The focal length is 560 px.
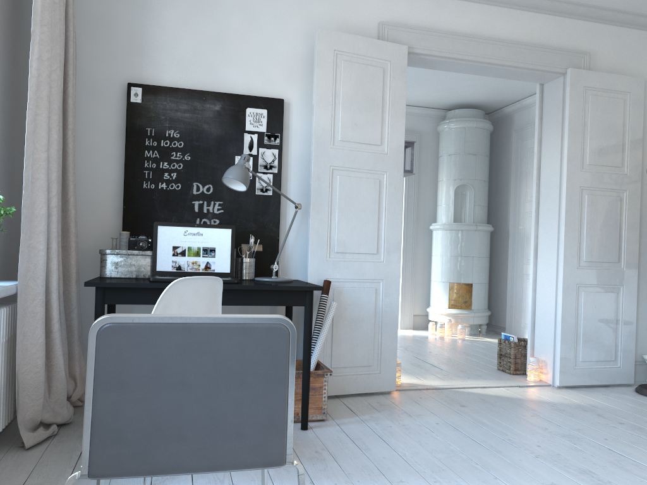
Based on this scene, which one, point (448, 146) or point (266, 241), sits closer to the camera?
point (266, 241)

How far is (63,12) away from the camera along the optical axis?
2.94 metres

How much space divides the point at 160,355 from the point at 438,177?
20.5 ft

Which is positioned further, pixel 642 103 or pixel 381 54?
pixel 642 103

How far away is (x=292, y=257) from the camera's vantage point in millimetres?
3662

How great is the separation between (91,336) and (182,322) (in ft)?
0.58

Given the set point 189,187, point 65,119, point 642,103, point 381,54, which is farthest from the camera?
point 642,103

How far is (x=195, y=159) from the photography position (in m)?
3.44

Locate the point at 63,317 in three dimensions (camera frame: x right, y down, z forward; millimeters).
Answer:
(-1334, 331, 2874)

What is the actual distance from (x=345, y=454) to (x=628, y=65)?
3.70 metres

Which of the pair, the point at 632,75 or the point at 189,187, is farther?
the point at 632,75

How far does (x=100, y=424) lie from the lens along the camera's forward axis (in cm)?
116

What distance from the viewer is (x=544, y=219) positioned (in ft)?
14.2

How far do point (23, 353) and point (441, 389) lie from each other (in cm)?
267

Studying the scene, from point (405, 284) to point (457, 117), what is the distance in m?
2.15

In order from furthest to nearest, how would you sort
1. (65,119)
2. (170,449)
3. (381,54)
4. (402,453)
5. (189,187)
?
(381,54), (189,187), (65,119), (402,453), (170,449)

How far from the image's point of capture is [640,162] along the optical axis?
4.25 m

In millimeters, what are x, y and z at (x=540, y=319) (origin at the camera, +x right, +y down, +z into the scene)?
(1680, 520, 4337)

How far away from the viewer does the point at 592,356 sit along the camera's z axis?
416 centimetres

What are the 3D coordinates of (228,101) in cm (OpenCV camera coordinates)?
(-59, -94, 349)

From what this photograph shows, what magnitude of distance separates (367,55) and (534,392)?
102 inches

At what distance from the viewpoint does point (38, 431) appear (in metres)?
2.60

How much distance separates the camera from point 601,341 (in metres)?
4.18
